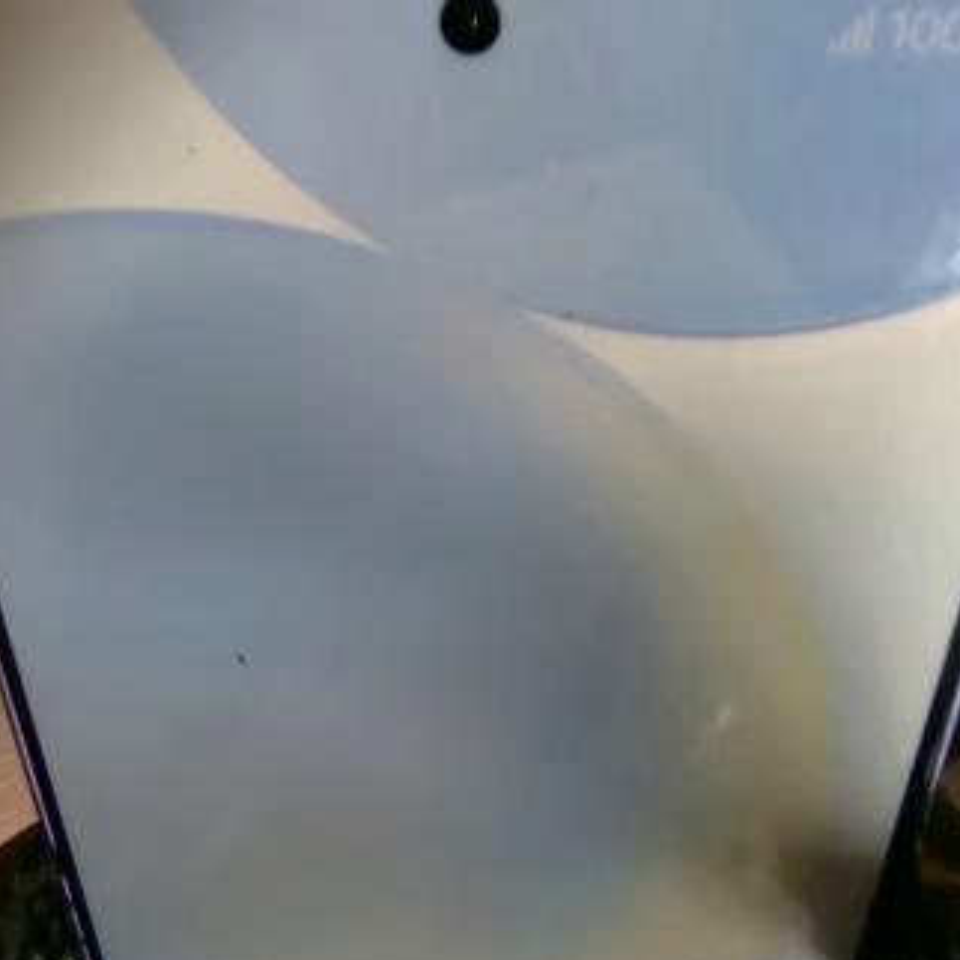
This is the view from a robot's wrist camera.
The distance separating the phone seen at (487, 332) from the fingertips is 5.7 cm.
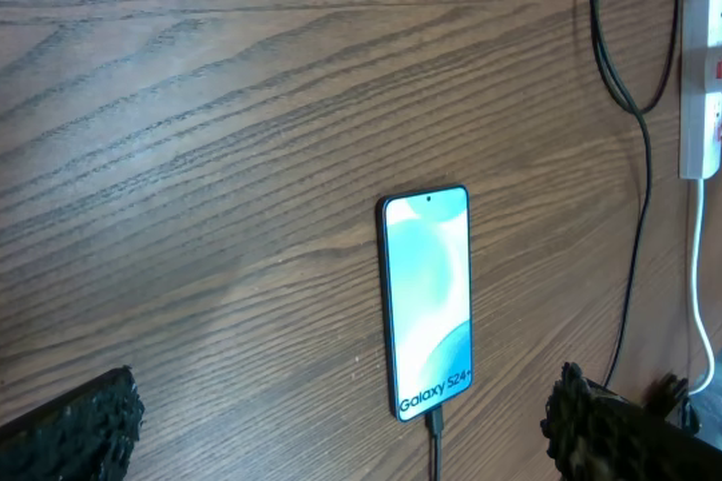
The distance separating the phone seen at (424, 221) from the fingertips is 20.0 cm.
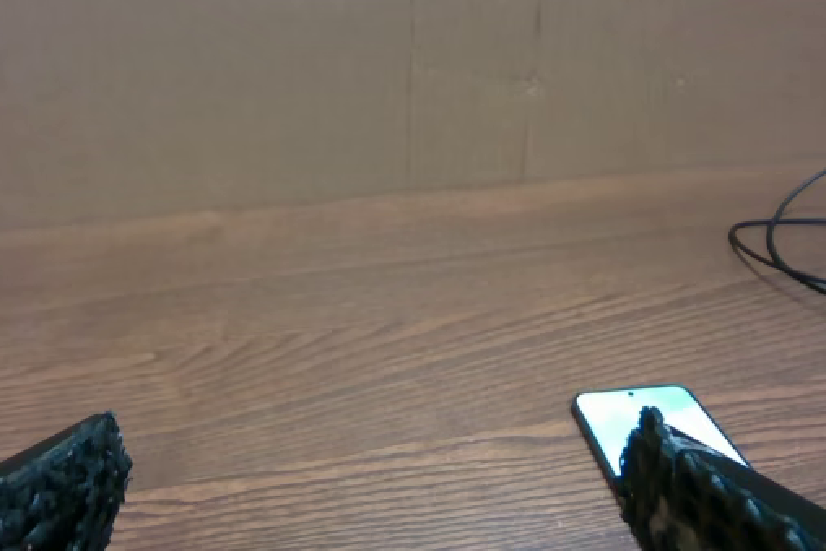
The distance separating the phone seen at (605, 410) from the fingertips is 26.6 cm.
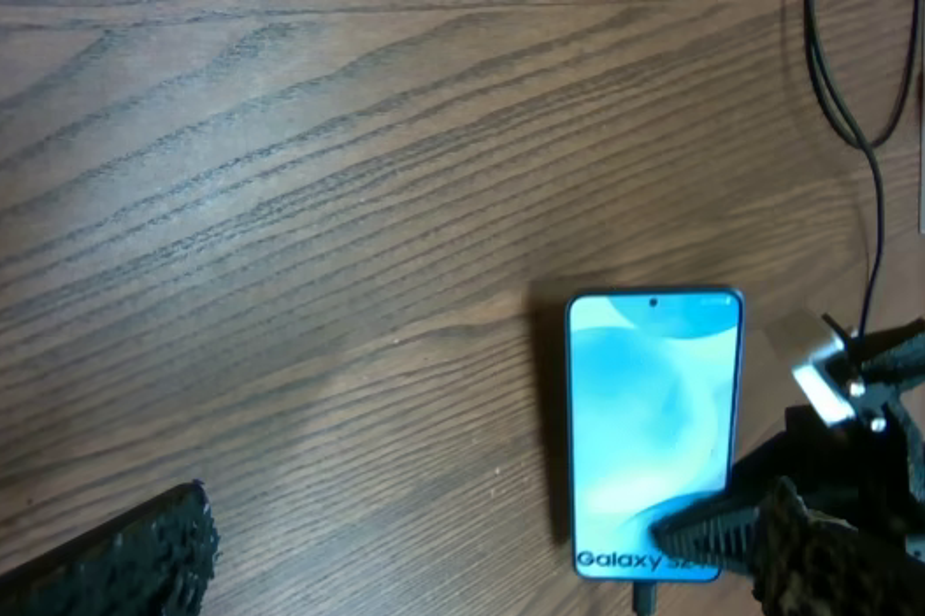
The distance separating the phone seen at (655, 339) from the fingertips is 17.3 cm.
